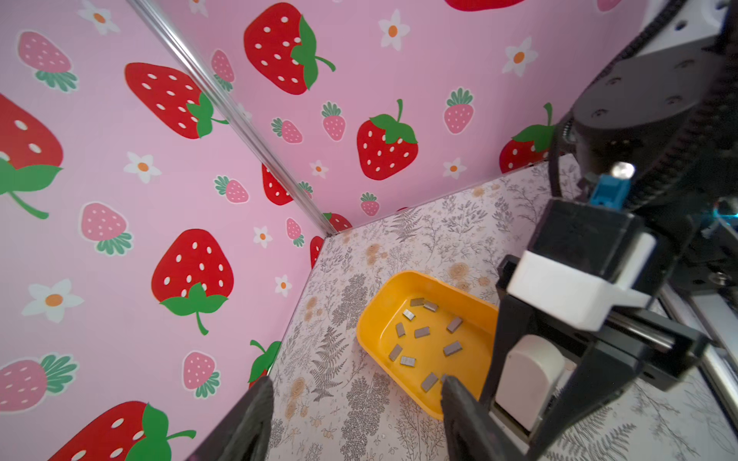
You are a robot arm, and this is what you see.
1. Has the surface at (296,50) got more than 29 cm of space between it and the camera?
yep
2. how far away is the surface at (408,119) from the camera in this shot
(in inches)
25.5 in
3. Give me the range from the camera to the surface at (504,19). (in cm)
48.0 cm
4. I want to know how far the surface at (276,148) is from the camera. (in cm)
80.6 cm
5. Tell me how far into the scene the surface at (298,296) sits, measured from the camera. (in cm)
81.4 cm
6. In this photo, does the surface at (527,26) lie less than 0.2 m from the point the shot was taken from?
nope
